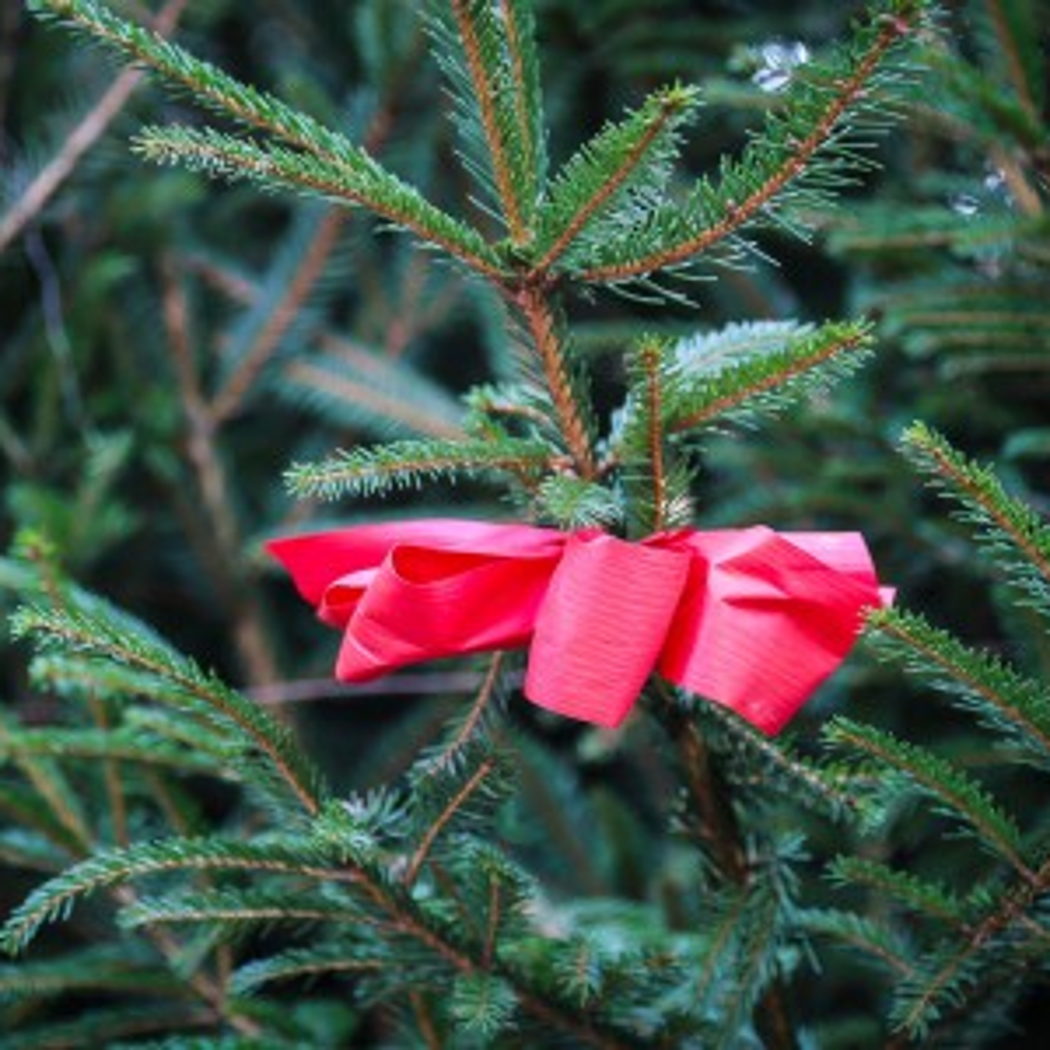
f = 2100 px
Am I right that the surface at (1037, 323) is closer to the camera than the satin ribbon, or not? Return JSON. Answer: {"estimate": false}
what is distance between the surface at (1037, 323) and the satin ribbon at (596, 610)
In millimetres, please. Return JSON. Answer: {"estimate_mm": 284}
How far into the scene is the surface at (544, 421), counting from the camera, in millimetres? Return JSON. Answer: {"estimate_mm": 572}
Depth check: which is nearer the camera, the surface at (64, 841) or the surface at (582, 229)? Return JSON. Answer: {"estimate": "surface at (582, 229)"}
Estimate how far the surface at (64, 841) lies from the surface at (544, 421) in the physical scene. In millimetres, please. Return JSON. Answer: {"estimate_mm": 221}
